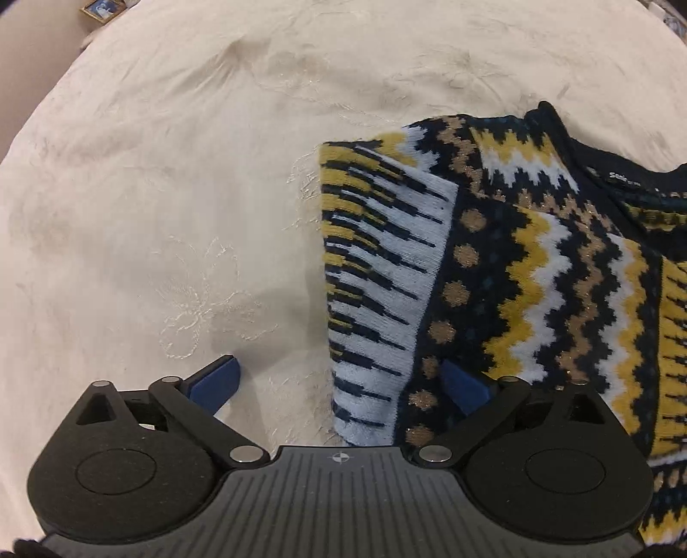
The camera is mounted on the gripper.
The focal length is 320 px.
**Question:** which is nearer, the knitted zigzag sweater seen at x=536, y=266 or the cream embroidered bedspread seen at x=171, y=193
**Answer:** The knitted zigzag sweater

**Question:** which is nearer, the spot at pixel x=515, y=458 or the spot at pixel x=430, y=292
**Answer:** The spot at pixel x=515, y=458

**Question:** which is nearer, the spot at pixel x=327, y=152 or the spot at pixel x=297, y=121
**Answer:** The spot at pixel x=327, y=152

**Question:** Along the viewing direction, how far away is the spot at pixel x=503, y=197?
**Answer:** 14.3 cm

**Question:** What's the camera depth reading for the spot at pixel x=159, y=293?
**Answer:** 14.4 cm

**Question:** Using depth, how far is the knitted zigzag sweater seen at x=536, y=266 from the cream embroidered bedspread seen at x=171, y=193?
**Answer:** 20.1 cm

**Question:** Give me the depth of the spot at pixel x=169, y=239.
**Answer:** 15.2 cm

